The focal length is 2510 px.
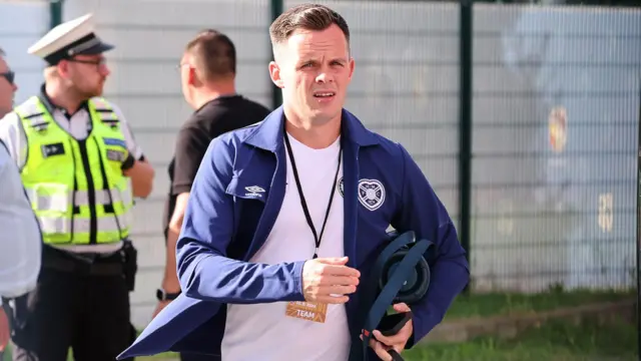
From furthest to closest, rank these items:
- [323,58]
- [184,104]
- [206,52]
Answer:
[184,104], [206,52], [323,58]

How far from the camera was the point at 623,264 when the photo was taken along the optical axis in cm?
1861

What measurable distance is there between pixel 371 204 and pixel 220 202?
47 cm

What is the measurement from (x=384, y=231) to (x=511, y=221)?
452 inches

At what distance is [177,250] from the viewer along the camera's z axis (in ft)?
21.1

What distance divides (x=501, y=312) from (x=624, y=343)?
894 millimetres

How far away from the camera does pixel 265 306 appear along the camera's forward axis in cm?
659

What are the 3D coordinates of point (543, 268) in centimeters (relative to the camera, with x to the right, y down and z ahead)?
(162, 64, 1822)

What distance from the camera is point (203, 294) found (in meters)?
6.20

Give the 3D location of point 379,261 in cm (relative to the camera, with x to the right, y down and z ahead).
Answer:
(15, 21, 658)

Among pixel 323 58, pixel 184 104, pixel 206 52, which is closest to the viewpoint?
pixel 323 58

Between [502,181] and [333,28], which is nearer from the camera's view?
[333,28]

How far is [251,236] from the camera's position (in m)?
6.55

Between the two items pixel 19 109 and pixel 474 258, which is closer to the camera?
pixel 19 109

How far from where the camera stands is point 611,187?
1867 cm

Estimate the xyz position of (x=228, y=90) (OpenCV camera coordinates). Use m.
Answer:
(-0.41, -0.40, 11.11)

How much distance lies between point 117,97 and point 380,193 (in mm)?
8571

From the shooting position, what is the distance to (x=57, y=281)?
37.2 feet

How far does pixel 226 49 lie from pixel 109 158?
2.59 ft

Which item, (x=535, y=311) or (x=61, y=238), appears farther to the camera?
(x=535, y=311)

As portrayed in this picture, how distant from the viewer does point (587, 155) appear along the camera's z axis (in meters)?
18.5

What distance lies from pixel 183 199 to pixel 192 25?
512cm

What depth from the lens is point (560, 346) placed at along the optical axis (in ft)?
56.1
